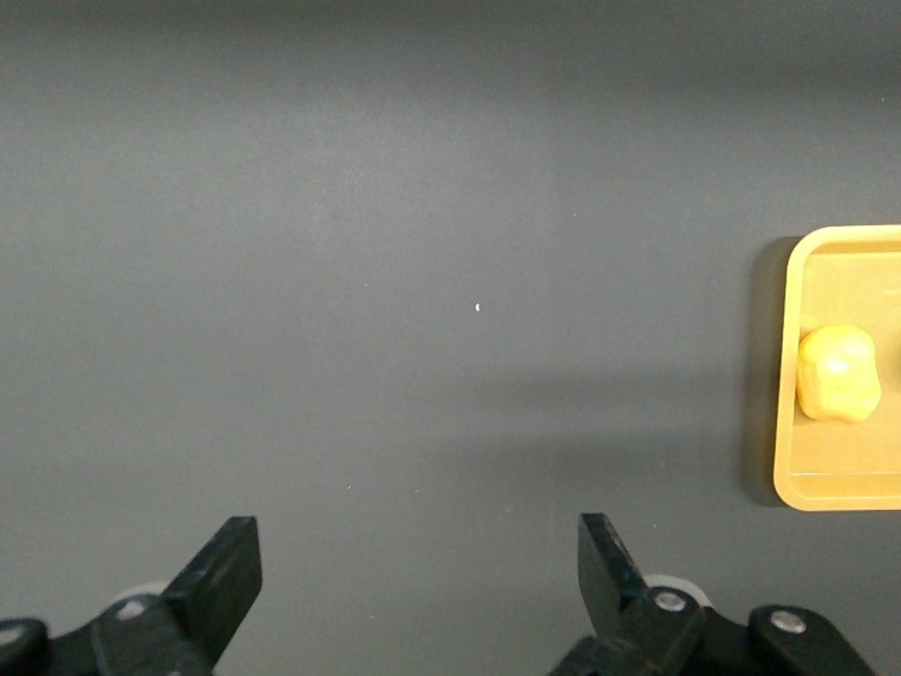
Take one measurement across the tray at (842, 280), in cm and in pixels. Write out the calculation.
True size ≈ 26.6 cm
Opposite edges: (837, 227), (837, 509)
Size in the image = 509 − 227 = 282 px
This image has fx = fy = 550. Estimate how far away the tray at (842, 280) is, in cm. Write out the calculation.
Distance from the camera = focal length × true size / size in the image = 550 × 26.6 / 282 = 51.9 cm
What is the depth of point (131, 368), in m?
0.53
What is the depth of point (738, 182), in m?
0.50
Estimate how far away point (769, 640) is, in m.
0.09
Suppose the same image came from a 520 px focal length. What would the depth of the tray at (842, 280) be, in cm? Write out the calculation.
Distance from the camera = focal length × true size / size in the image = 520 × 26.6 / 282 = 49.0 cm
